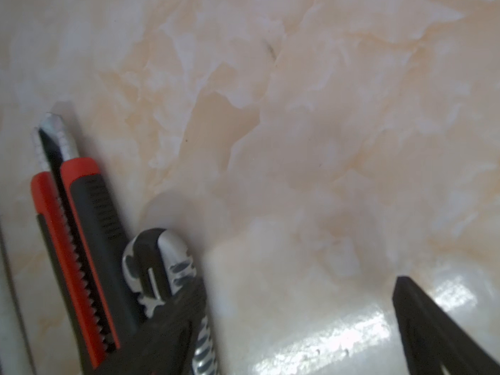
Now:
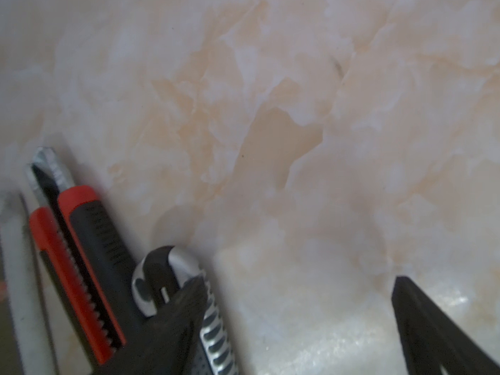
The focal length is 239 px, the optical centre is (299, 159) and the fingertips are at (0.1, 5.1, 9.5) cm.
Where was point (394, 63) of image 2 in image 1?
[323, 42]
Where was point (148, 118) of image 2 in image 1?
[98, 109]
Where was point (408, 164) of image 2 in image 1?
[341, 141]
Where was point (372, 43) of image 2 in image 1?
[301, 24]
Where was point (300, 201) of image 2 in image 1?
[242, 182]
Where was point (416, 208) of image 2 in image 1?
[352, 183]
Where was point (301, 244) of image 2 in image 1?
[245, 223]
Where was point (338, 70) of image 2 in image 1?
[271, 52]
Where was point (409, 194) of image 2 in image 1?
[344, 170]
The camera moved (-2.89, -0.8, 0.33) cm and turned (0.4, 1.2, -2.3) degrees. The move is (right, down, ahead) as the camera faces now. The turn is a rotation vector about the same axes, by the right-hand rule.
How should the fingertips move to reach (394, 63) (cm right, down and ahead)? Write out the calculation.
Match in image 1: (323, 42)
Lens distortion: small
With the camera's turn undone = (323, 42) rotated by (-0.4, -1.2, 2.3) degrees = (322, 45)
Parallax in x = 322 - 394 = -72 px
Pixels from centre = 322 - 299 = 23 px
Depth = (focal length · move right - pixels from centre · move ahead) / parallax = (239 · (-2.89) - 23 · 0.33) / (-72) = (-690.71 - 7.59) / (-72) = -698.3 / (-72) = 9.7 cm
Right of the camera ≈ 3.9 cm
Down from the camera ≈ -3.7 cm
From the fingertips = (right, down, depth) - fingertips = (3.9, -3.7, 9.7) - (0.1, 5.1, 9.5) = (3.8, -8.8, 0.2) cm
Between the fingers? no
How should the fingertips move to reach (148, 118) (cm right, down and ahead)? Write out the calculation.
Match in image 1: (98, 109)
Lens distortion: small
With the camera's turn undone = (98, 109) rotated by (-0.4, -1.2, 2.3) degrees = (92, 102)
Parallax in x = 92 - 148 = -56 px
Pixels from centre = 92 - 299 = -207 px
Depth = (focal length · move right - pixels from centre · move ahead) / parallax = (239 · (-2.89) - (-207) · 0.33) / (-56) = (-690.71 - (-68.31)) / (-56) = -622.4 / (-56) = 11.1 cm
Right of the camera = (x - centre x) · depth / focal length = (148 - 299) · 11.1 / 239 = -7.0 cm
Down from the camera = (y - centre y) · depth / focal length = (118 - 159) · 11.1 / 239 = -1.9 cm
From the fingertips = (right, down, depth) - fingertips = (-7.0, -1.9, 11.1) - (0.1, 5.1, 9.5) = (-7.1, -7.0, 1.6) cm
Between the fingers? no
